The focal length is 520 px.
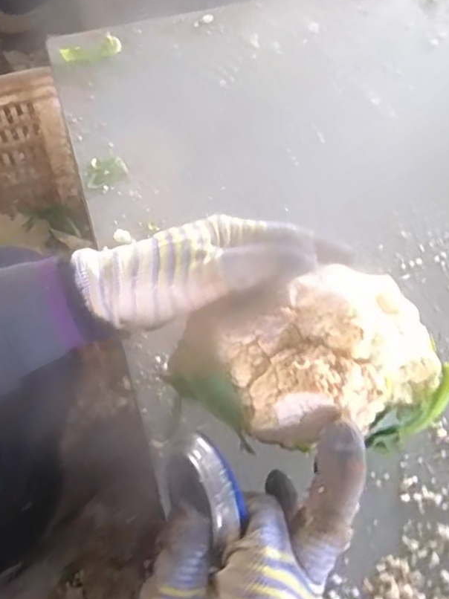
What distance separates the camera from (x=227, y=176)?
1.747 ft

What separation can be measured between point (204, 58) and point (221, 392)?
0.481m

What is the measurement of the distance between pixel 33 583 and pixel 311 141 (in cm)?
56.7

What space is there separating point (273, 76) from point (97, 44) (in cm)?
22.7

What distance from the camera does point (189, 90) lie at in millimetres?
591

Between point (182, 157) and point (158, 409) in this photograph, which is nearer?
point (158, 409)

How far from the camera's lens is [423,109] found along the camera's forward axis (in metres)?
0.599

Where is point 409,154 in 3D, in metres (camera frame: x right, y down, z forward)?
(0.190, -0.154, 0.562)

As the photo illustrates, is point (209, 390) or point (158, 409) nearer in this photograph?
point (209, 390)

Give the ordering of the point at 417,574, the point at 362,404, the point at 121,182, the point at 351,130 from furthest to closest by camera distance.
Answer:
the point at 351,130, the point at 121,182, the point at 417,574, the point at 362,404

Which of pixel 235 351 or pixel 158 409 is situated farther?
pixel 158 409

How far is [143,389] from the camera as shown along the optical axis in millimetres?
408

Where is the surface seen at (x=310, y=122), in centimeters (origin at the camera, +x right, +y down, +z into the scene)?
(9.4, -19.9, 58.2)

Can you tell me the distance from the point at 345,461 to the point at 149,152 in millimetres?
392

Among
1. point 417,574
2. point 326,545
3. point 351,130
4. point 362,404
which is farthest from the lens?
point 351,130

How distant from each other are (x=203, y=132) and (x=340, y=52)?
0.227m

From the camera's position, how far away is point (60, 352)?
0.324 m

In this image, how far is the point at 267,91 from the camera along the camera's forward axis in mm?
605

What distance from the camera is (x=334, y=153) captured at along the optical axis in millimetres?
559

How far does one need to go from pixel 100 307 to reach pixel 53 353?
2.03 inches

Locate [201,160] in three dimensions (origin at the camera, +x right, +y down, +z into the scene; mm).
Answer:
(-26, -149, 542)

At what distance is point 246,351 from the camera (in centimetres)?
28.6

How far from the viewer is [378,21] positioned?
68.7 centimetres
